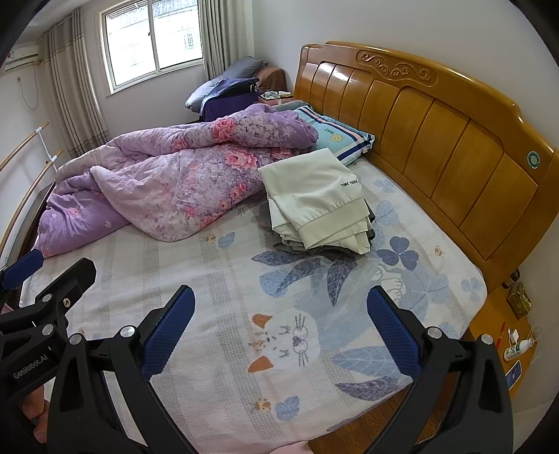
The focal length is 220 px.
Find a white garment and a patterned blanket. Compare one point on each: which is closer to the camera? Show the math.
White garment: at (315, 197), depth ~ 65.5 cm
Patterned blanket: at (280, 357), depth ~ 47.2 cm
Compare the depths: 47.2 < 65.5
Closer: patterned blanket
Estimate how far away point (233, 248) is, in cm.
70.1
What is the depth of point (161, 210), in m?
0.715
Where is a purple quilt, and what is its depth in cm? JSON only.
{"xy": [171, 180], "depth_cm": 74.6}
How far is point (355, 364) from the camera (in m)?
0.445
